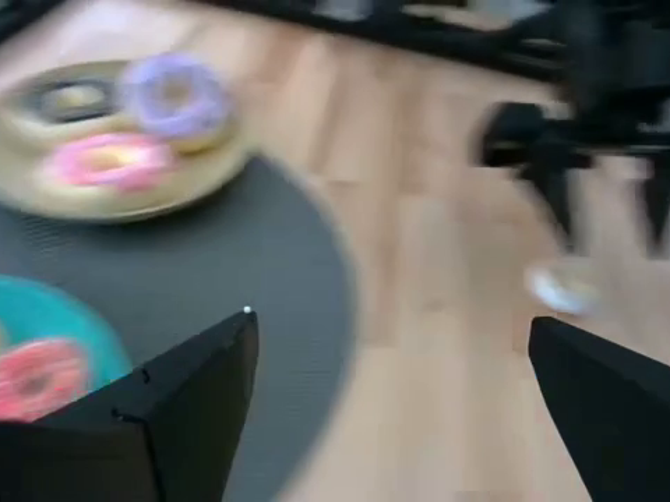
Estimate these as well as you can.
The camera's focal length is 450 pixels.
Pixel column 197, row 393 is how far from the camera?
approx. 7.3 cm
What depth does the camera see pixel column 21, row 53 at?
approx. 45.1 cm
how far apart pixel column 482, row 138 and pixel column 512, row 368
approx. 15.8 cm
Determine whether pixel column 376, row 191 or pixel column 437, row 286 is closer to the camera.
pixel column 437, row 286
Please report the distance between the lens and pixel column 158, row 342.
approx. 27.4 cm
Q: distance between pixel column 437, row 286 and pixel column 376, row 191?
approx. 10.5 cm
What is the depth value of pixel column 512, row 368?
approx. 29.5 cm
